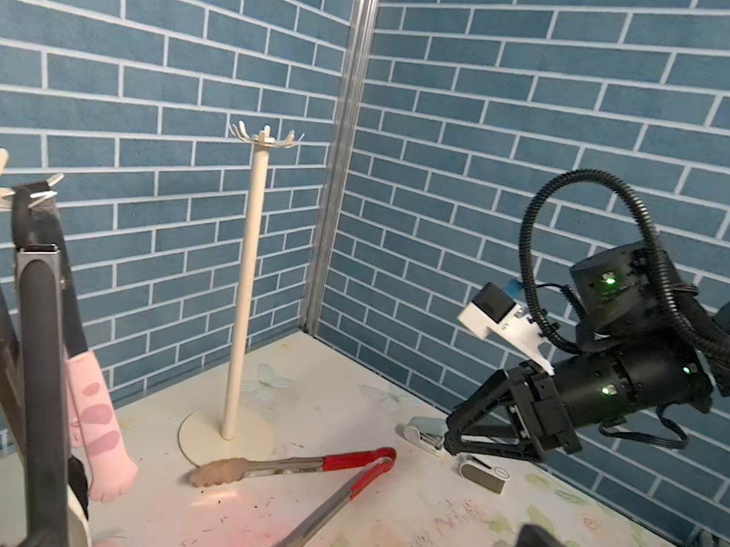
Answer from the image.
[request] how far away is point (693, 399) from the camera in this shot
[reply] About 43 cm from the camera.
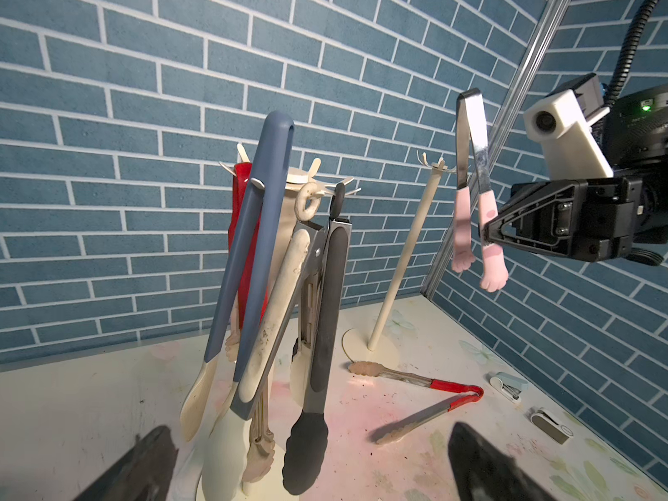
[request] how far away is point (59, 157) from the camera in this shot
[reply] About 37 cm from the camera.
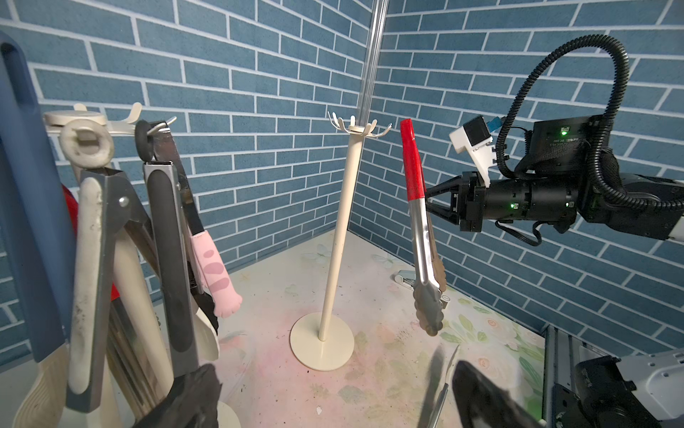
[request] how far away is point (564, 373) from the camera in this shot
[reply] About 53 cm from the camera.
